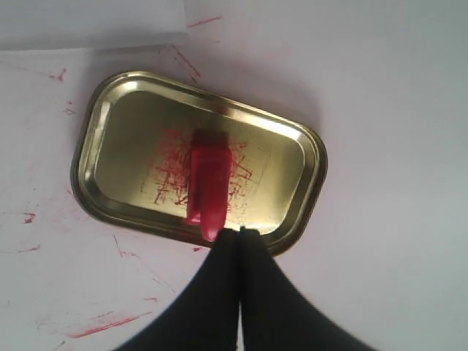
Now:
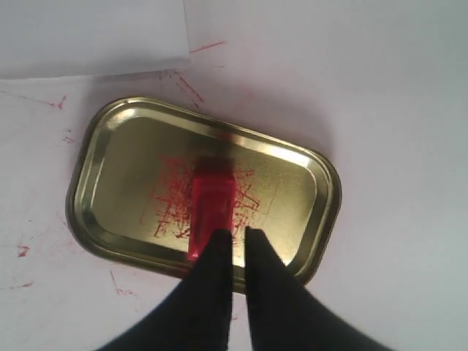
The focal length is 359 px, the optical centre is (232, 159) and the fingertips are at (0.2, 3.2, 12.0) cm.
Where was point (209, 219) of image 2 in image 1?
[206, 188]
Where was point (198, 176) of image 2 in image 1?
[196, 148]
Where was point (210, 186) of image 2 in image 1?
[208, 157]
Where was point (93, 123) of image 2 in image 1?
[95, 96]
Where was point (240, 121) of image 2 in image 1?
[235, 95]
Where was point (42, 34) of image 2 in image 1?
[41, 5]
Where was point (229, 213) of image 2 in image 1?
[224, 182]
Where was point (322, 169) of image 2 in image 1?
[310, 142]
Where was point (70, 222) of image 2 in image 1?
[75, 190]
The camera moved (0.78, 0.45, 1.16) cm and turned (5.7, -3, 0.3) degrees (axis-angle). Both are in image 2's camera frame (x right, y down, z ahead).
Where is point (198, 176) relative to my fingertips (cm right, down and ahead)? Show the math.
In image 1: (196, 148)
Lens distortion: small
Corrected for the turn = (196, 148) rotated by (-5.7, 3, -0.3) degrees = (215, 184)
Shift in x = 215 - 198 = 17 px
Pixels from centre = 215 - 232 = -17 px
Depth = (focal length * move right - pixels from centre * move ahead) / shift = (359 * 0.78 - (-17) * 1.16) / 17 = (280.02 - (-19.72)) / 17 = 299.74 / 17 = 17.6 cm
Right of the camera = (x - centre x) * depth / focal length = (198 - 232) * 17.6 / 359 = -1.7 cm
Down from the camera = (y - centre y) * depth / focal length = (176 - 159) * 17.6 / 359 = 0.8 cm
From the fingertips = (right, down, depth) - fingertips = (-1.7, 0.8, 17.6) - (0.2, 3.2, 12.0) = (-1.9, -2.4, 5.6) cm
Would closing now pinch that exact spot? no
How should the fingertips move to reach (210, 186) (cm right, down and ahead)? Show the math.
In image 1: (208, 157)
Lens distortion: small
Corrected for the turn = (208, 157) rotated by (-5.7, 3, -0.3) degrees = (227, 193)
Shift in x = 227 - 210 = 17 px
Pixels from centre = 227 - 232 = -5 px
Depth = (focal length * move right - pixels from centre * move ahead) / shift = (359 * 0.78 - (-5) * 1.16) / 17 = (280.02 - (-5.8)) / 17 = 285.82 / 17 = 16.8 cm
Right of the camera = (x - centre x) * depth / focal length = (210 - 232) * 16.8 / 359 = -1.0 cm
Down from the camera = (y - centre y) * depth / focal length = (186 - 159) * 16.8 / 359 = 1.3 cm
From the fingertips = (right, down, depth) - fingertips = (-1.0, 1.3, 16.8) - (0.2, 3.2, 12.0) = (-1.2, -1.9, 4.8) cm
Would closing now pinch that exact spot? no
